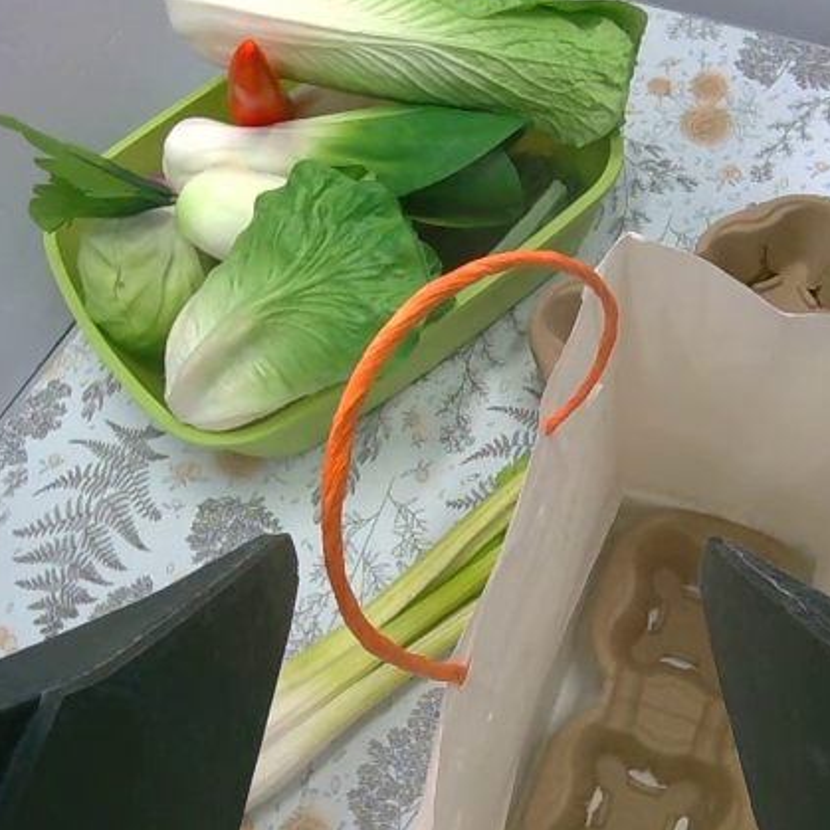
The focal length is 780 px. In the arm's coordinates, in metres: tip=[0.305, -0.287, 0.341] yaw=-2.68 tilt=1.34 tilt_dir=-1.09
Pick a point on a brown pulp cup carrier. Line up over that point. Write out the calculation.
Brown pulp cup carrier: pixel (636, 823)
Where the gripper would land: (557, 738)
Offset right in the picture ≈ 0.039 m
Offset up in the picture ≈ -0.040 m
Picture right, in the arm's axes = (cos(yaw), sin(yaw)) = (cos(-2.68), sin(-2.68)) = (-0.895, -0.445)
Picture up, in the arm's axes = (-sin(yaw), cos(yaw)) = (0.445, -0.895)
Move = offset right × picture right + offset up × picture up = 0.039 × (-0.895, -0.445) + (-0.040) × (0.445, -0.895) = (-0.053, 0.018) m
New position = tip + move = (0.305, -0.287) + (-0.053, 0.018) = (0.252, -0.269) m
Distance to move = √((-0.053)² + 0.018²) = 0.056 m
Lined up before the move (within 0.02 m)? 0.056 ≥ 0.02, so no
